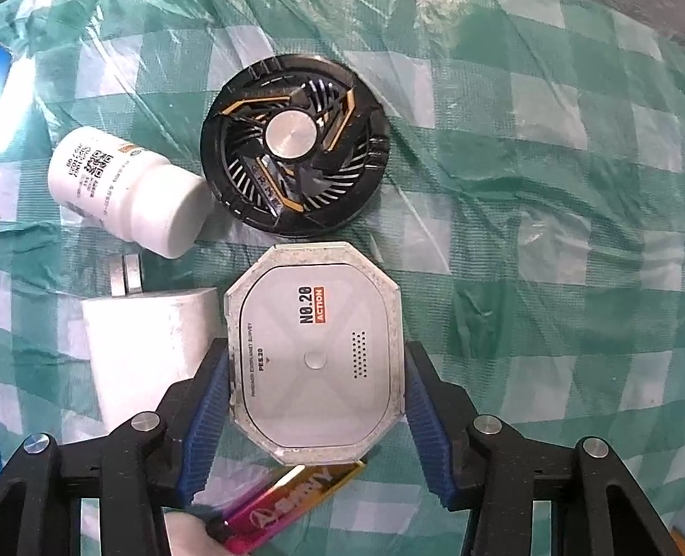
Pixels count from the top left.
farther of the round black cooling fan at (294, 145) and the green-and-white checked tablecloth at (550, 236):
green-and-white checked tablecloth
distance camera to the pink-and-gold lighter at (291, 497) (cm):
14
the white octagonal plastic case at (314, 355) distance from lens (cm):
11
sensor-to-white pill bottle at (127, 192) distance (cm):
10
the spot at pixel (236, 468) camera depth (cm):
14
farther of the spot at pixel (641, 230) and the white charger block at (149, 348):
spot at pixel (641, 230)
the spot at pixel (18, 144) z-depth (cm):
13
